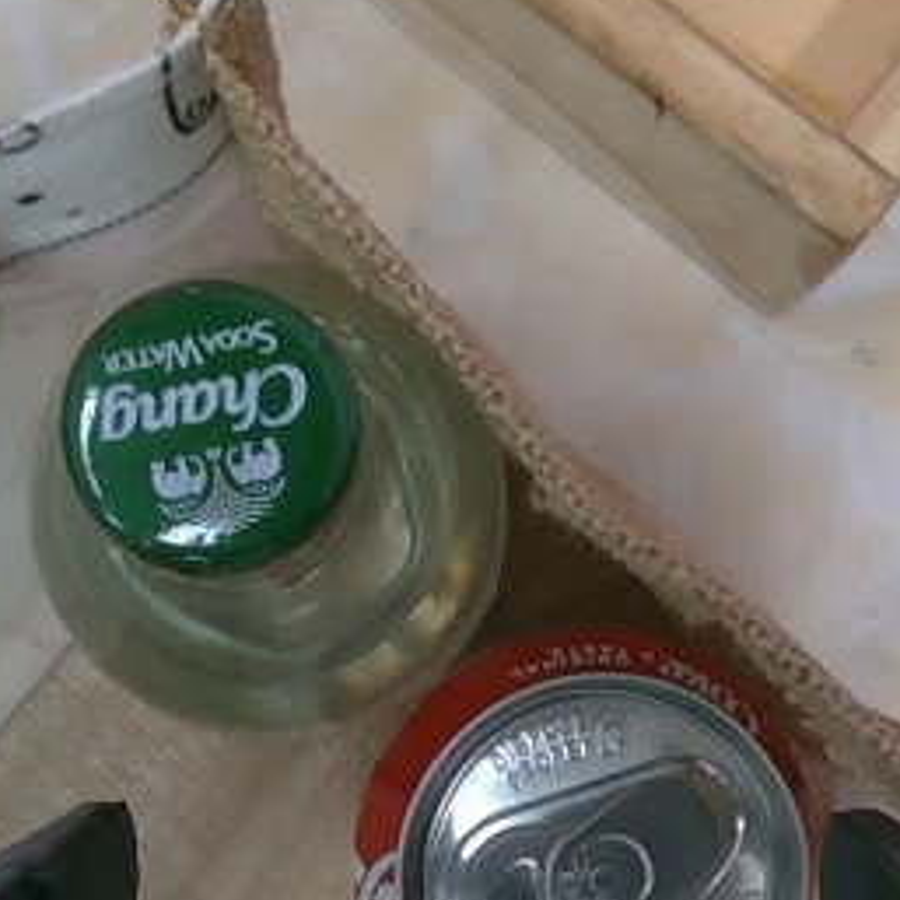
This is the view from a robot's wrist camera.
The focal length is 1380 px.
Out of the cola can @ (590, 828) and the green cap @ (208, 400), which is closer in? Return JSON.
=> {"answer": "green cap"}
